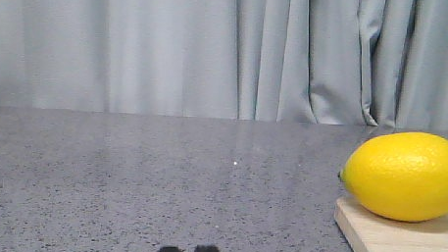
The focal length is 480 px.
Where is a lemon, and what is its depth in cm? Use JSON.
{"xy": [407, 176], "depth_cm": 34.0}
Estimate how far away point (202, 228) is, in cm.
38.3
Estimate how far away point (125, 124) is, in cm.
67.5
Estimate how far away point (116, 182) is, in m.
0.465
